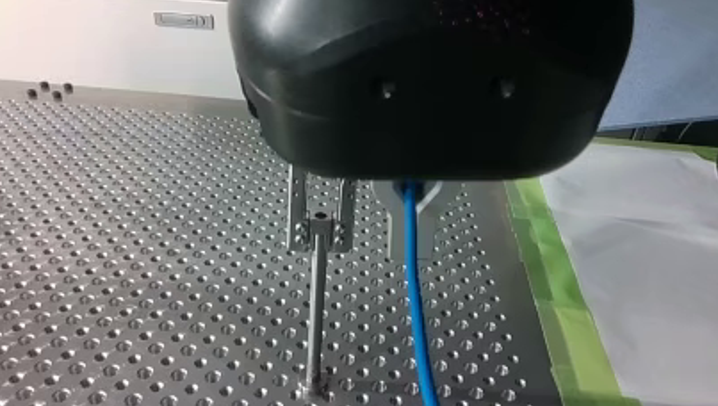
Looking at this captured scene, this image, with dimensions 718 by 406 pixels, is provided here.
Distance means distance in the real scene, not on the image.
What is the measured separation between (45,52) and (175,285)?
38.66 inches

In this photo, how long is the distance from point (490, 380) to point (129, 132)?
0.47m

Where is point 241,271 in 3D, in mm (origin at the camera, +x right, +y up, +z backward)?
(-90, -52, -413)

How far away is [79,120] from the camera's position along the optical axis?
624mm

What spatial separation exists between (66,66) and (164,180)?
0.81 meters

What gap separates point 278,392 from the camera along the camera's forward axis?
1.044ft

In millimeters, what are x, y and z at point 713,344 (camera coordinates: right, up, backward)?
(261, -104, -391)

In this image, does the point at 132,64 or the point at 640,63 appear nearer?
the point at 640,63

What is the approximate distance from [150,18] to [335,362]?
0.98 meters

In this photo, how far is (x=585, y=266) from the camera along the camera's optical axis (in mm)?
459

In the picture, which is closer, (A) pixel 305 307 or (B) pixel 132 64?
(A) pixel 305 307

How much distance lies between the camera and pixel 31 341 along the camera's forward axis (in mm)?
345

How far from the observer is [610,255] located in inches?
18.91

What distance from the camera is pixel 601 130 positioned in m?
0.73

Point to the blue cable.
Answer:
(416,301)

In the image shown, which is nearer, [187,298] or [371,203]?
[187,298]

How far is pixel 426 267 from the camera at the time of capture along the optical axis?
43.3 centimetres

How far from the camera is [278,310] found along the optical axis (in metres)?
0.38
